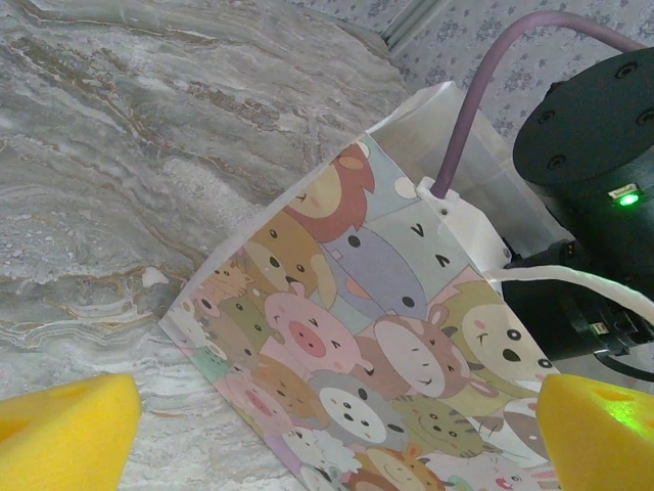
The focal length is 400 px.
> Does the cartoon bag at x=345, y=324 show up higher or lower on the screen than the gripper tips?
higher
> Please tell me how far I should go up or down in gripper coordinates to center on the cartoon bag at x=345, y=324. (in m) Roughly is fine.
down 0.05
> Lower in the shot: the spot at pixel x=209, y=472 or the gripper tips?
the spot at pixel x=209, y=472
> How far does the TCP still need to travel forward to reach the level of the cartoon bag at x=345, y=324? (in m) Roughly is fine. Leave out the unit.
0.10
